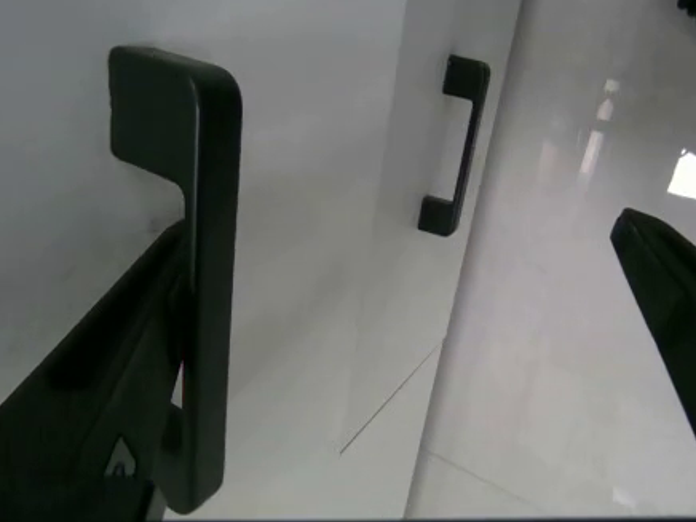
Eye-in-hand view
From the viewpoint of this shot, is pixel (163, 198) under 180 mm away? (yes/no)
yes
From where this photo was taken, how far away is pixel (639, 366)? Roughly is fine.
Looks like 447 mm.
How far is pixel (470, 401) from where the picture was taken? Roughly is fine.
Pixel (470, 401) sits about 525 mm away.
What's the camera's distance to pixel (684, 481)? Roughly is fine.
Roughly 462 mm from the viewpoint.
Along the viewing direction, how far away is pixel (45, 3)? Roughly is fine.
Pixel (45, 3) sits about 93 mm away.
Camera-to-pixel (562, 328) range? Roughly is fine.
Roughly 461 mm from the viewpoint.
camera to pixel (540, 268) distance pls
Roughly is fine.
445 mm, roughly.
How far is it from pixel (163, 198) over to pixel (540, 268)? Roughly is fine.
Looks like 381 mm.
